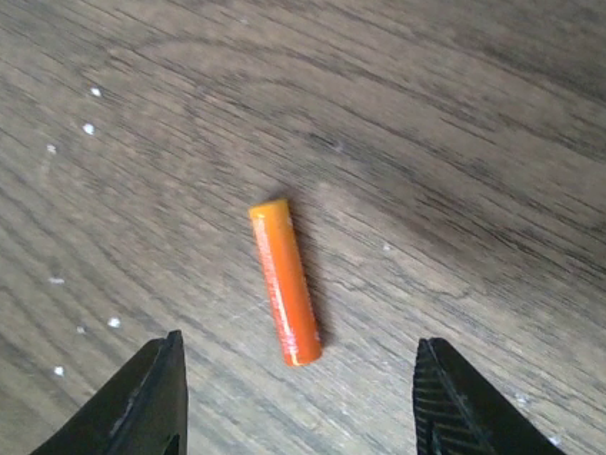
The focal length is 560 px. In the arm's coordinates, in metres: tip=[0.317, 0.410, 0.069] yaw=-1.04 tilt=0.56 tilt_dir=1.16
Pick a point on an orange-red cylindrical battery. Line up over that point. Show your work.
Orange-red cylindrical battery: at (292, 308)
Where the gripper would land: (391, 306)
Error right in the picture ≈ -0.024 m
Error up in the picture ≈ -0.001 m
Picture right, in the arm's axes = (cos(yaw), sin(yaw)) = (cos(-1.04), sin(-1.04)) = (0.506, -0.862)
Picture up, in the arm's axes = (-sin(yaw), cos(yaw)) = (0.862, 0.506)
Move = error right · picture right + error up · picture up = -0.024 · (0.506, -0.862) + (-0.001) · (0.862, 0.506) = (-0.013, 0.020) m
Goal = tip + move = (0.317, 0.410) + (-0.013, 0.020) = (0.304, 0.430) m
Distance to move = √((-0.013)² + 0.020²) = 0.024 m
Already lined up (within 0.02 m)? 0.024 ≥ 0.02, so no
